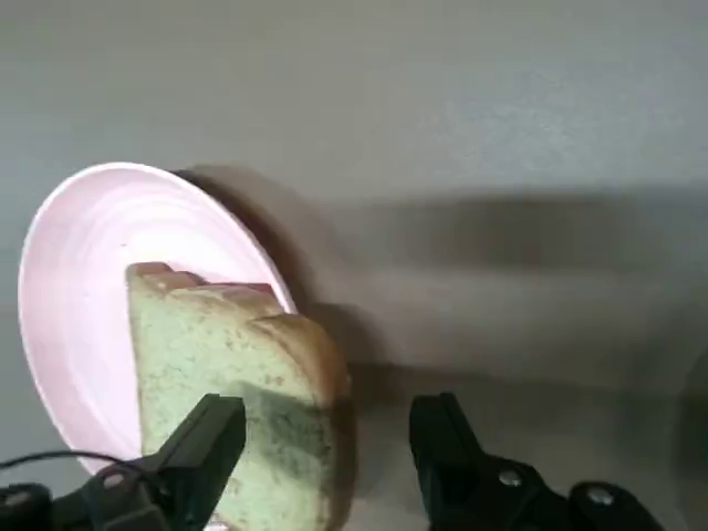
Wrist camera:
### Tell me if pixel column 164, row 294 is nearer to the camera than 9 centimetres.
no

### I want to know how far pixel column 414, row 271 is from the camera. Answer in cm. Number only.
18.3

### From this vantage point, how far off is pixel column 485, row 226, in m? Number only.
0.169

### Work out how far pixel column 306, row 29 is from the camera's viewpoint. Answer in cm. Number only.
18.2

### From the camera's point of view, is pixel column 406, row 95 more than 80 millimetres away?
yes

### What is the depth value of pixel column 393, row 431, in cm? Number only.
20.2

